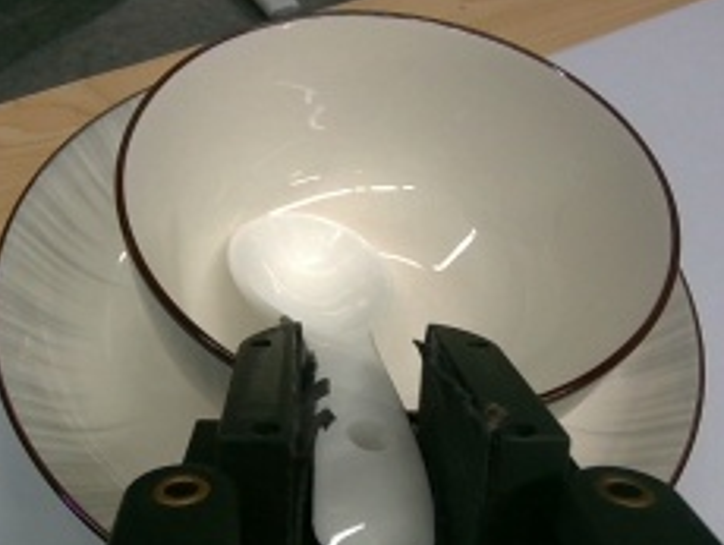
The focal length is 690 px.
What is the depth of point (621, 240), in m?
0.147
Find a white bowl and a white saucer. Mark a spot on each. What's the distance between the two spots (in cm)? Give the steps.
White bowl: pixel (388, 124), depth ≈ 17.9 cm
White saucer: pixel (111, 382), depth ≈ 17.6 cm
Offset in the image plane ≈ 9.9 cm
Depth offset = 17.9 − 17.6 = 0.3 cm
Distance = √(offset in the image plane² + depth offset²) = √(9.9² + 0.3²) = 9.9 cm
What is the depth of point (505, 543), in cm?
7.9
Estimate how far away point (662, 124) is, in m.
0.274
